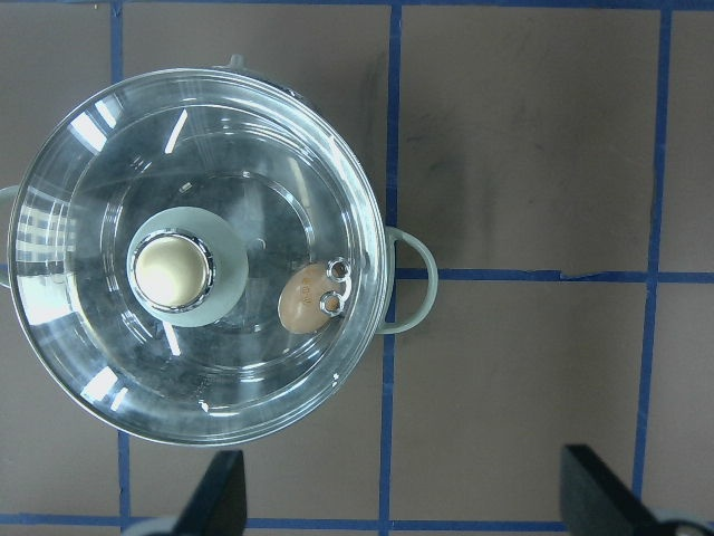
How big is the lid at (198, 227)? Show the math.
Actual span ≈ 23.6 cm
Endpoints: (198, 69), (198, 443)
Span in the image = 443 − 69 = 374 px
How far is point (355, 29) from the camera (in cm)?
44.3
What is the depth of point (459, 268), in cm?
46.1
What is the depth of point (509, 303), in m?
0.463
